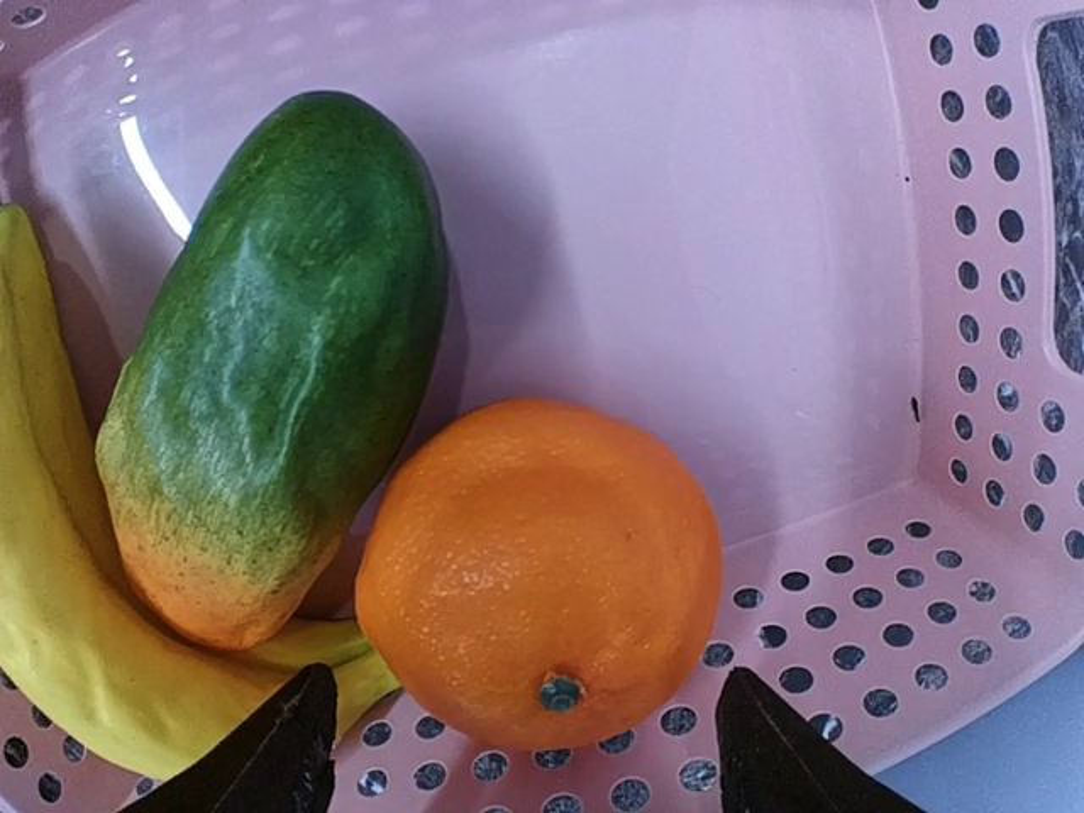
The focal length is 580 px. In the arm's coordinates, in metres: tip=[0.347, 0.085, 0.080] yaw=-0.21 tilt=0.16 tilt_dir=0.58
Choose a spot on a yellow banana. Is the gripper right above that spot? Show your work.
Yellow banana: at (68, 610)
Where the gripper would land: (528, 701)
Gap right in the picture ≈ -0.089 m
Gap up in the picture ≈ 0.016 m
Picture right, in the arm's axes = (cos(yaw), sin(yaw)) = (cos(-0.21), sin(-0.21)) = (0.978, -0.208)
Picture up, in the arm's axes = (-sin(yaw), cos(yaw)) = (0.208, 0.978)
Move = gap right * picture right + gap up * picture up = -0.089 * (0.978, -0.208) + 0.016 * (0.208, 0.978) = (-0.084, 0.034) m
New position = tip + move = (0.347, 0.085) + (-0.084, 0.034) = (0.263, 0.119) m
Distance to move = sqrt((-0.084)^2 + 0.034^2) = 0.091 m
Lined up (within 0.02 m)? 0.091 >= 0.02, so no
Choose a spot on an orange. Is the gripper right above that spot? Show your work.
Orange: at (539, 573)
Where the gripper would land: (528, 701)
Gap right in the picture ≈ 0.002 m
Gap up in the picture ≈ 0.027 m
Picture right, in the arm's axes = (cos(yaw), sin(yaw)) = (cos(-0.21), sin(-0.21)) = (0.978, -0.208)
Picture up, in the arm's axes = (-sin(yaw), cos(yaw)) = (0.208, 0.978)
Move = gap right * picture right + gap up * picture up = 0.002 * (0.978, -0.208) + 0.027 * (0.208, 0.978) = (0.008, 0.026) m
New position = tip + move = (0.347, 0.085) + (0.008, 0.026) = (0.355, 0.111) m
Distance to move = sqrt(0.008^2 + 0.026^2) = 0.027 m
Lined up (within 0.02 m)? 0.027 >= 0.02, so no
